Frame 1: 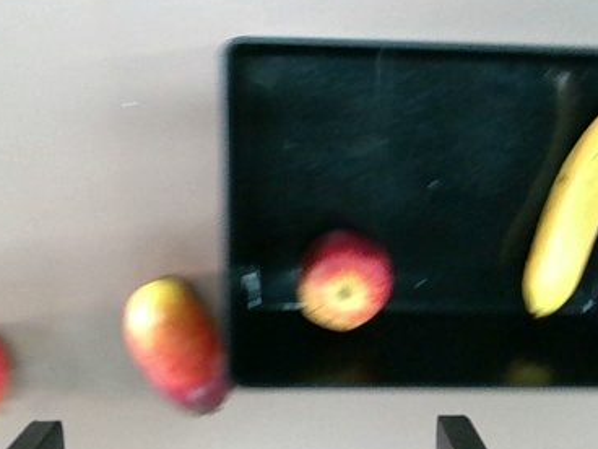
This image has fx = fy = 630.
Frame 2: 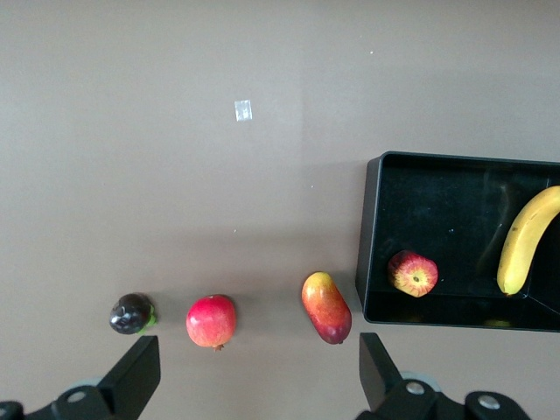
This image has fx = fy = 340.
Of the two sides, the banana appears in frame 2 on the right.
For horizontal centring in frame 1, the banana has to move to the left.
